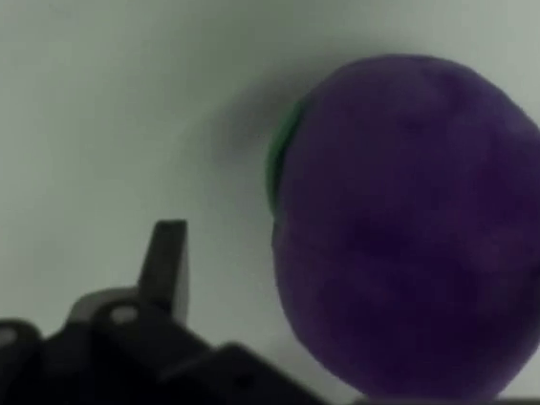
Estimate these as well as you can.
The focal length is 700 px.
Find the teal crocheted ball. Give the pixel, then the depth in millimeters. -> I don't see any teal crocheted ball in this image.
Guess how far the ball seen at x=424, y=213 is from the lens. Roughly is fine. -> 141 millimeters.
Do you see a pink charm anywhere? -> No.
